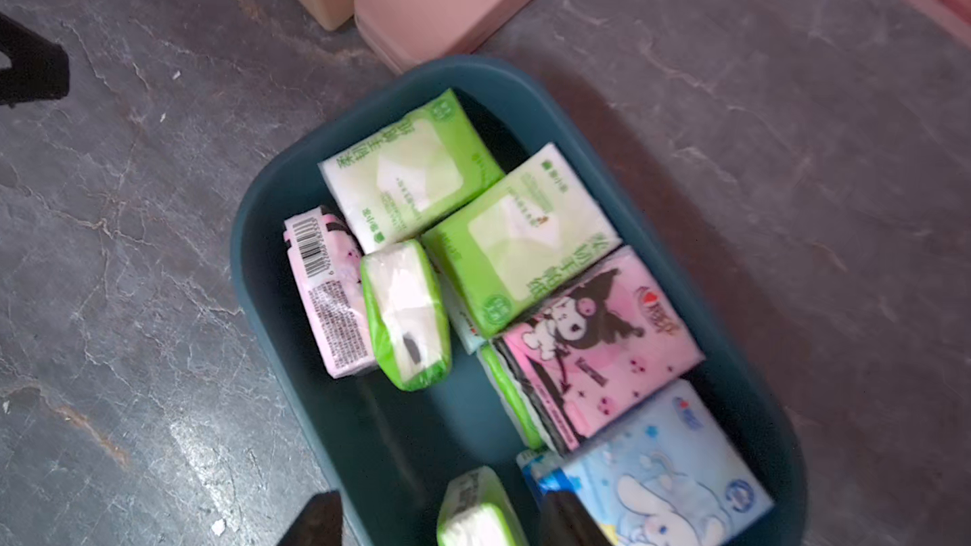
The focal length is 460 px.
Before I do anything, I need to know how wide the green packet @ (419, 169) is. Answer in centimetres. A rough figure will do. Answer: Around 5 centimetres across.
